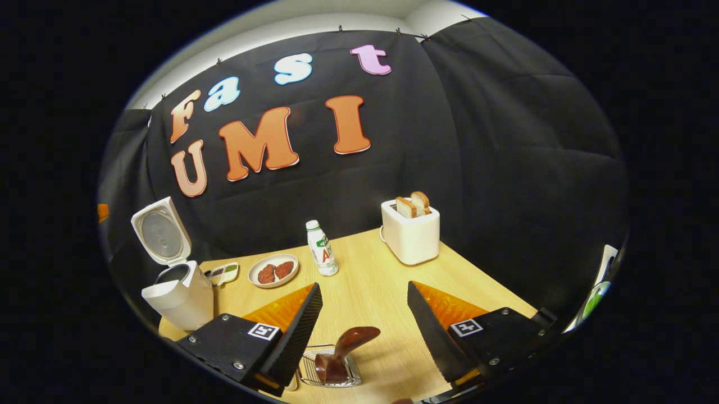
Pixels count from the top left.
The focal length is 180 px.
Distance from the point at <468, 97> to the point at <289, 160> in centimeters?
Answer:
86.8 cm
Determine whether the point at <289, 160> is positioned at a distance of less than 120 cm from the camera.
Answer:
yes
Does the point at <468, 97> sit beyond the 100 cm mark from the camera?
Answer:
no
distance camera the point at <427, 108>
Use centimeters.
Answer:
71.3 cm
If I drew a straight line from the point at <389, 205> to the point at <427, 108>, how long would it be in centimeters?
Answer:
61.2 cm
